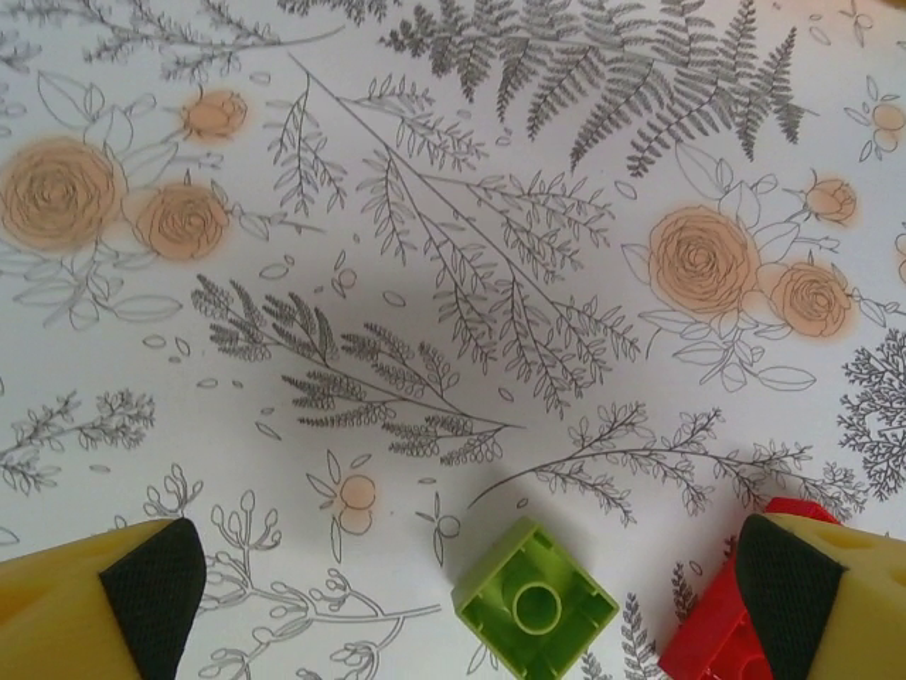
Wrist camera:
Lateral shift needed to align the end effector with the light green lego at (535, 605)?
About 0.8 inches to the right.

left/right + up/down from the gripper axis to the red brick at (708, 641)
The gripper should go 2.8 inches to the right and 2.9 inches down.

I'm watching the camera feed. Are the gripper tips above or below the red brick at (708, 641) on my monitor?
In the picture, the gripper tips are above the red brick at (708, 641).

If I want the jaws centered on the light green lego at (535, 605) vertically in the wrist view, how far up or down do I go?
Around 2.3 inches down, I think.

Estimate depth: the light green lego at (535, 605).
Maybe 5.9 inches.

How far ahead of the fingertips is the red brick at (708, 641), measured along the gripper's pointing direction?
About 1.4 inches along the axis.

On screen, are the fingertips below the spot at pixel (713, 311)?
Yes.

